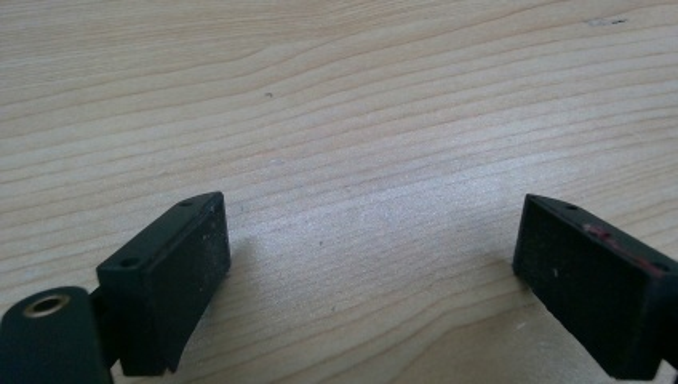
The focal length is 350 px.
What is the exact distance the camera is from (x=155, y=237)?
0.223 feet

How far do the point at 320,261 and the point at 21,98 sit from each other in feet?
0.433

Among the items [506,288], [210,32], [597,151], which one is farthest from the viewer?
[210,32]

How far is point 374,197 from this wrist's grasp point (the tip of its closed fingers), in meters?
0.006

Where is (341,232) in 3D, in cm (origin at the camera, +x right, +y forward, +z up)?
(0.1, 11.0, -1.3)

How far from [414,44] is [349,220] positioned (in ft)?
0.279

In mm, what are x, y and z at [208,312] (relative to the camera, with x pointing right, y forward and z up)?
(-38, 99, -35)

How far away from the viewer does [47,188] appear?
0.116 metres

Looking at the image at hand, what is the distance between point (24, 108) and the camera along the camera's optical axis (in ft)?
0.427

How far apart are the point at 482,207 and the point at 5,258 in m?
0.150

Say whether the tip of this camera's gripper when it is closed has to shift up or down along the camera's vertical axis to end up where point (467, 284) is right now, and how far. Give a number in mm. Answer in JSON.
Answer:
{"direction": "down", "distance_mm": 20}

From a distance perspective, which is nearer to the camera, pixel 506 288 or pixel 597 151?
pixel 506 288

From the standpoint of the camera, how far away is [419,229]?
111mm

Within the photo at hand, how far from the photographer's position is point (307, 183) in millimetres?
118

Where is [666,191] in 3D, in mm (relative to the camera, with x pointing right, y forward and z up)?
(111, 117, 0)

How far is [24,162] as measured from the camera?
0.120m

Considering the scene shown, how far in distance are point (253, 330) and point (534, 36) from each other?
0.161 m

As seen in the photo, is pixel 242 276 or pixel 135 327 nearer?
pixel 135 327

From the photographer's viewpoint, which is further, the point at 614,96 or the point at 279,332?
the point at 614,96

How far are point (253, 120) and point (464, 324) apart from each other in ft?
0.321

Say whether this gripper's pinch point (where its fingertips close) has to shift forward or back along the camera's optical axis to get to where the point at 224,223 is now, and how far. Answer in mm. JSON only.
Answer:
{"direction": "back", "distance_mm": 25}

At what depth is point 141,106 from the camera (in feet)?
0.431

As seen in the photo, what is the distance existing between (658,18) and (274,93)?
17.4 centimetres

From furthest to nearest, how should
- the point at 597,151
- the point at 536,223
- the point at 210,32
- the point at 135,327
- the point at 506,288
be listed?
the point at 210,32
the point at 597,151
the point at 506,288
the point at 536,223
the point at 135,327

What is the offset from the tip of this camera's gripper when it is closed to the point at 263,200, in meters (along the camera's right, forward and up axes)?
(-0.035, 0.001, 0.005)

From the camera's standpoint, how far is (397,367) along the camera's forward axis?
9.4 cm

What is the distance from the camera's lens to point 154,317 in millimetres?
61
